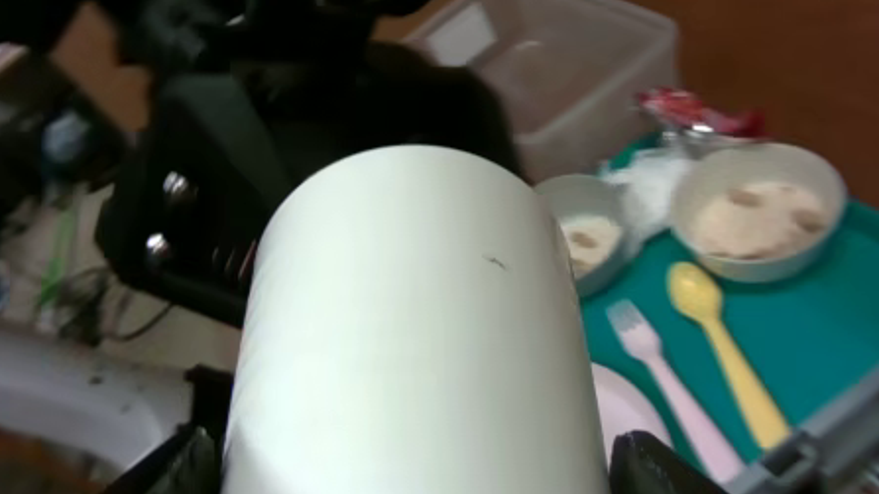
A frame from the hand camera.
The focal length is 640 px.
nearer the camera, the white bowl located at x=730, y=168 or the teal tray: teal tray
required jaw opening for the white bowl located at x=730, y=168 (cm): 12.0
camera depth of the plate (cm): 46.3
the plate located at x=626, y=410 ↔ the white bowl located at x=730, y=168 distance (cm): 22.0
